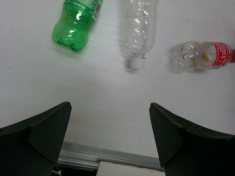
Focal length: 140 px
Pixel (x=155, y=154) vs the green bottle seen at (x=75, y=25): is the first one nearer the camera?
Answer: no
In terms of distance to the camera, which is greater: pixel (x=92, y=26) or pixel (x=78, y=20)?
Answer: pixel (x=92, y=26)
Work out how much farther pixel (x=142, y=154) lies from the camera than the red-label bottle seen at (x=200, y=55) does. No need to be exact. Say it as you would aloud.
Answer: six centimetres
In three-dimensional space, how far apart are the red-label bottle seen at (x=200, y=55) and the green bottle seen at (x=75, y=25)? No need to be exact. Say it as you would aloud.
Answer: twenty-six centimetres
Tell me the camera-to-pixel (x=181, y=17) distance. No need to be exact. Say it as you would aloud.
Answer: thirty-three centimetres
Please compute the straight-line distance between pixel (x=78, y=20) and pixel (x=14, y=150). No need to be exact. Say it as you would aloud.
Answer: twenty-three centimetres
